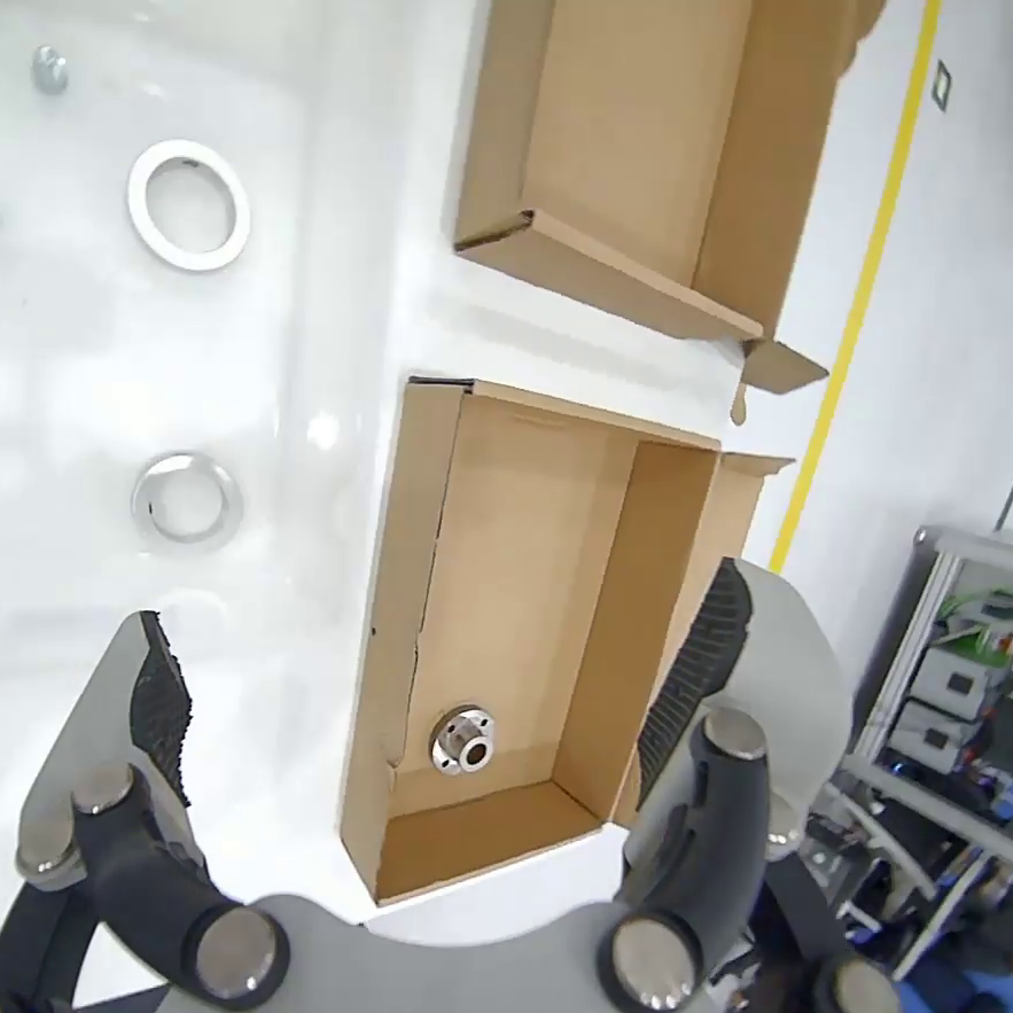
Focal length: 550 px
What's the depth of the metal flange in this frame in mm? Approximately 406 mm.
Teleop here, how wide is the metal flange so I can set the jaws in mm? Approximately 48 mm.
